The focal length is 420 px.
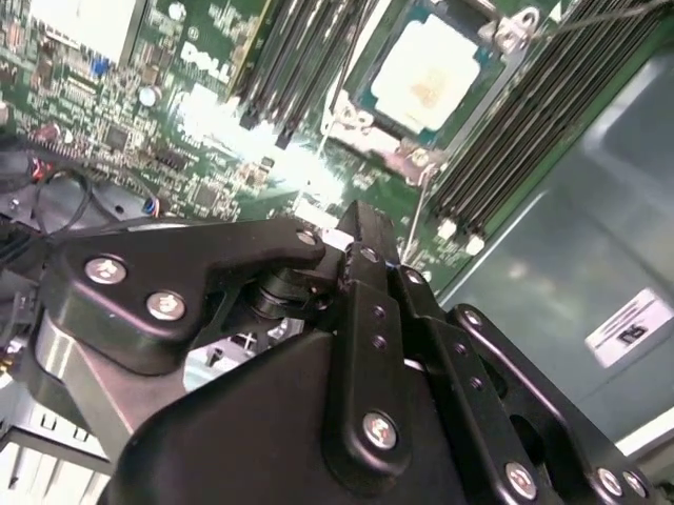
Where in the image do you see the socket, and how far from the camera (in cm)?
[396, 147], 22.7 cm

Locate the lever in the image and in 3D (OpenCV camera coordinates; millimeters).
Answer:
[418, 210], at (50, -23, 252)

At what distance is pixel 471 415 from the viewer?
7.8 centimetres

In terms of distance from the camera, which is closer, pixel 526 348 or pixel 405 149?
pixel 526 348

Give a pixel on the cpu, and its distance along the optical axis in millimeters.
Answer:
(427, 74), 206 millimeters

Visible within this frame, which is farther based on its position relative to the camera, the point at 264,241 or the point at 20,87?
the point at 20,87

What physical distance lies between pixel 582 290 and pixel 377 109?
13.1cm

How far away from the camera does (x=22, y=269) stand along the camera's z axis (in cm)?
20.0

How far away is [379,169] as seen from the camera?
0.241m

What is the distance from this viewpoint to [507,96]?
217mm

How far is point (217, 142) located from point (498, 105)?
155 mm

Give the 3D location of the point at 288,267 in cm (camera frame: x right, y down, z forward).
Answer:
(-1.2, 0.5, 10.9)

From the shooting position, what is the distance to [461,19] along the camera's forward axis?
0.198 m

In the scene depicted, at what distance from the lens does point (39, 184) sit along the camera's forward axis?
23.6 centimetres

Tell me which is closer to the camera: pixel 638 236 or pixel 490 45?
pixel 638 236

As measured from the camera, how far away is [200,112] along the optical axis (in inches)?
8.97

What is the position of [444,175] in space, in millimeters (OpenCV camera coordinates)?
(63, -43, 240)

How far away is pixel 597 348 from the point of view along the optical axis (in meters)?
0.160

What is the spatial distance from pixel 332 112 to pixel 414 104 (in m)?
0.043

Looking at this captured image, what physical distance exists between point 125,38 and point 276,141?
0.089 metres
